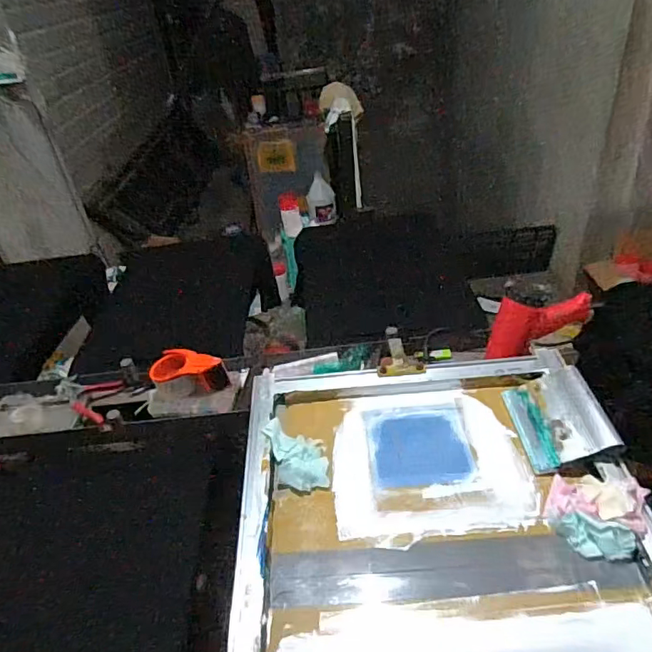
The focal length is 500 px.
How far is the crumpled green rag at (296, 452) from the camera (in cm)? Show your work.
Edges: (278, 417), (278, 485)
Actual size ≈ 10.6 cm
Size in the image = 485 − 417 = 68 px
Distance = focal length × actual size ÷ size in the image = 500 × 10.6 ÷ 68 = 77.9 cm
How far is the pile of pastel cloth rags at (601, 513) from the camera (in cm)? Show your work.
Edges: (544, 517), (645, 518)
Actual size ≈ 13.1 cm
Size in the image = √((645 − 544)² + (518 − 517)²) = 101 px
Distance = focal length × actual size ÷ size in the image = 500 × 13.1 ÷ 101 = 64.9 cm
